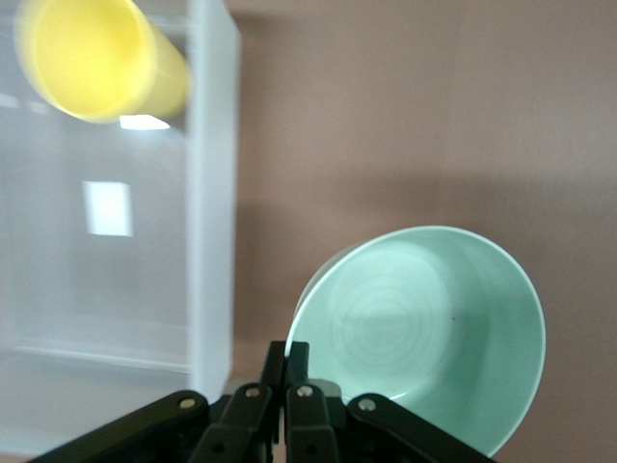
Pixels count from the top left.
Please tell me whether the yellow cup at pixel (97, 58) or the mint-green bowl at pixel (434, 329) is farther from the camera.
the yellow cup
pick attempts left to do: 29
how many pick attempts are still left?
29 pick attempts
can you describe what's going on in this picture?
a black gripper at the bottom has hold of the rim of a round mint-green container, over a plain brown surface. to the left is a see-through plastic bin with a blurry yellow cup in its upper part.
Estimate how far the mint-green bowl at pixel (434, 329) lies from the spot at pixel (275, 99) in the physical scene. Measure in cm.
20.3 centimeters
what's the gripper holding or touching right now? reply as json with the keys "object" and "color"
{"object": "round bowl or cup", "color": "mint green"}
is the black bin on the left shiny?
the bin's clear, not black, but yes, it has shiny reflections
